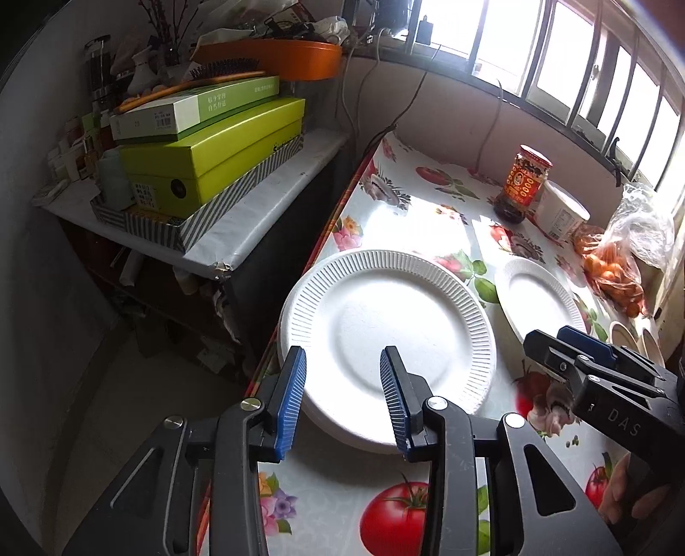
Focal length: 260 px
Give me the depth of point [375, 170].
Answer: 0.360 metres.
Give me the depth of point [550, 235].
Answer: 0.388 metres.
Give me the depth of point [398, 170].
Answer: 0.414 metres.
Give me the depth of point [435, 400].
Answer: 0.076 metres.
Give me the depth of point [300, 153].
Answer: 0.439 metres.
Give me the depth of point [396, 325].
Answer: 0.218 metres.
